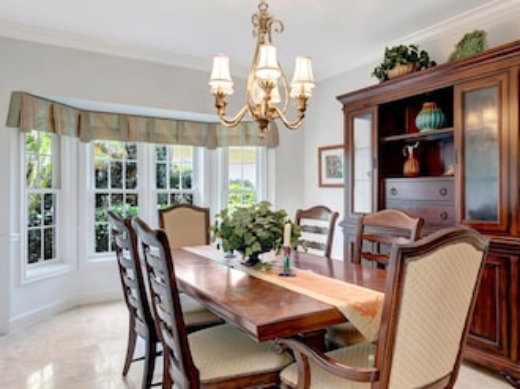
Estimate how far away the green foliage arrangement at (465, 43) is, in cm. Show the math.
Opposite edges: (448, 57), (487, 43)
True size ≈ 28.9 cm
Apparent size = √((487 - 448)² + (57 - 43)²) = 41 px
Focal length ≈ 430 px
Depth = focal length × true size / apparent size = 430 × 28.9 / 41 = 303.1 cm
